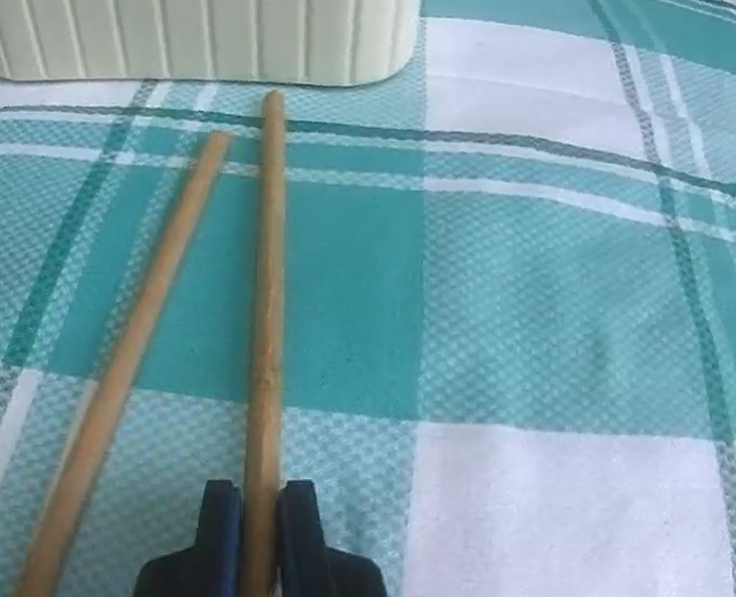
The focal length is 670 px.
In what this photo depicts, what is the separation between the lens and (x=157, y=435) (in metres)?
0.13

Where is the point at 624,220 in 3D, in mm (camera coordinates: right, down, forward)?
(76, -23, 186)

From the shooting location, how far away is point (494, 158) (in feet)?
0.64

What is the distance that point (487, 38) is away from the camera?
0.24 metres

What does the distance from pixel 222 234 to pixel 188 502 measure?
0.07 meters

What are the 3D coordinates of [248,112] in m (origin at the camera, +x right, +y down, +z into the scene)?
(-0.036, -0.058, 0.198)

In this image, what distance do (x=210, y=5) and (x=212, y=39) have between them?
12 mm

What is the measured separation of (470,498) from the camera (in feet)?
0.42

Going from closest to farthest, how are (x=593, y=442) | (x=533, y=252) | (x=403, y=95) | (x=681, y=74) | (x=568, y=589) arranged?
(x=568, y=589) < (x=593, y=442) < (x=533, y=252) < (x=403, y=95) < (x=681, y=74)

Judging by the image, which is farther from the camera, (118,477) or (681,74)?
(681,74)

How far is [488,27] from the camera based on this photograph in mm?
246

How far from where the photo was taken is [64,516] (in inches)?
4.44

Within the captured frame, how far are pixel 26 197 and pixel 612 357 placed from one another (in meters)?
0.16

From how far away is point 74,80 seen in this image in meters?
0.20

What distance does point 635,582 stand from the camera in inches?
4.77

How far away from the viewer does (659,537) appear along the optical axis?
128mm

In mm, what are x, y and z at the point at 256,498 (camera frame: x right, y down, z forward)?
(-21, 38, 122)

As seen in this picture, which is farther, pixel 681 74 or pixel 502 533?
pixel 681 74

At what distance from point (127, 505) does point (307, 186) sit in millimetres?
97

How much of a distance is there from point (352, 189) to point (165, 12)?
81mm

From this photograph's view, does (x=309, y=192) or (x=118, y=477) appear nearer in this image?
(x=118, y=477)

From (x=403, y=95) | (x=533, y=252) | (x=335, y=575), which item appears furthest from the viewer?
(x=403, y=95)

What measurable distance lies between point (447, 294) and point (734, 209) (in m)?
0.11
